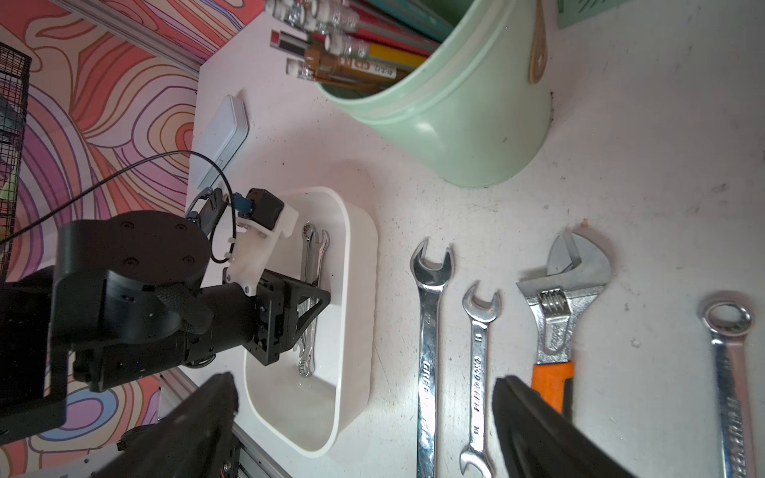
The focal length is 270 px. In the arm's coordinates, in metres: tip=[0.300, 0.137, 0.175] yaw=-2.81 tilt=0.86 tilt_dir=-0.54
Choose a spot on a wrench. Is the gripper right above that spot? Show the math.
Wrench: pixel (482, 311)
Going straight down, the gripper lands at: (488, 330)
Error right in the image ≈ -0.004 m
Error up in the image ≈ 0.015 m
Image right, in the arm's axes = (cos(yaw), sin(yaw)) = (cos(-2.81), sin(-2.81)) = (-0.946, -0.326)
Image up, in the arm's axes = (-sin(yaw), cos(yaw)) = (0.326, -0.946)
Move = error right · image right + error up · image up = -0.004 · (-0.946, -0.326) + 0.015 · (0.326, -0.946) = (0.009, -0.013) m
New position = tip + move = (0.300, 0.137) + (0.009, -0.013) = (0.309, 0.124) m
Length of the move = √(0.009² + (-0.013)²) = 0.016 m
Lined up (within 0.02 m)? 0.016 < 0.02, so yes
